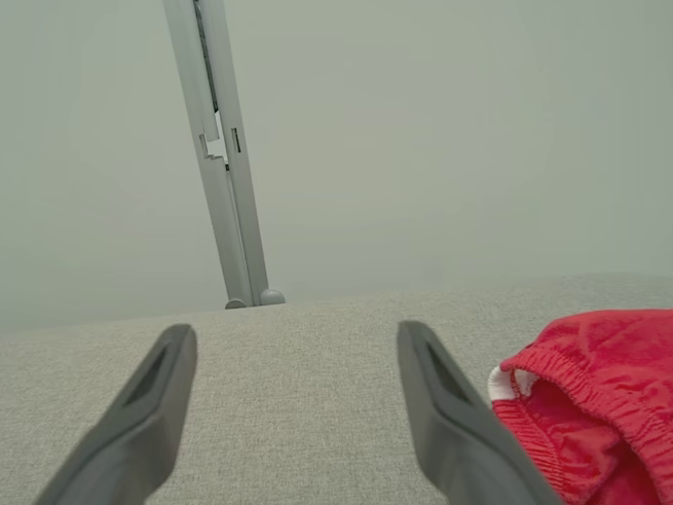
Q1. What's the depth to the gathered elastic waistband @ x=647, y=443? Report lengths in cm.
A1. Approx. 21.2 centimeters.

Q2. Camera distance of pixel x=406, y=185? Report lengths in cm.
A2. Approx. 77.2 centimeters.

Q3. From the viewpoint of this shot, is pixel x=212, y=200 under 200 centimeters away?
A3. Yes.

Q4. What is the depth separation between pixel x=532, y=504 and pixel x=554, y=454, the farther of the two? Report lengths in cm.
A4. Approx. 16.2 centimeters.

